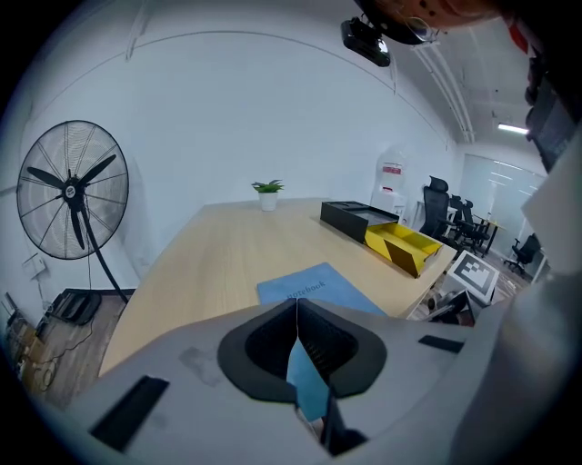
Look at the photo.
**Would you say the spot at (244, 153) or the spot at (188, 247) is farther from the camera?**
the spot at (244, 153)

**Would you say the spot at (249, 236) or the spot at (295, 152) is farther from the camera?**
the spot at (295, 152)

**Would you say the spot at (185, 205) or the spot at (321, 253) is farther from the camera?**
the spot at (185, 205)

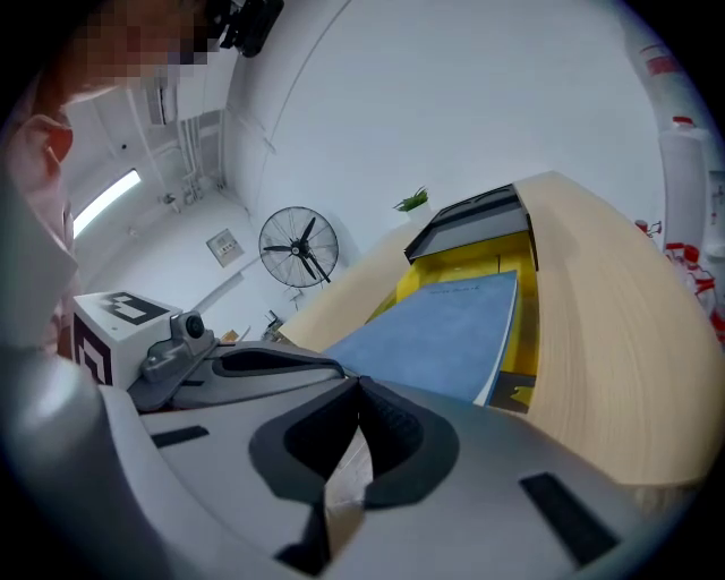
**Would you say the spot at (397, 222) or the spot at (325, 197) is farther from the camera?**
the spot at (325, 197)

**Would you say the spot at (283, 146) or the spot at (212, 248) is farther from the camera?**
the spot at (212, 248)

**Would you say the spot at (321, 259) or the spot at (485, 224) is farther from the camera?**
the spot at (321, 259)

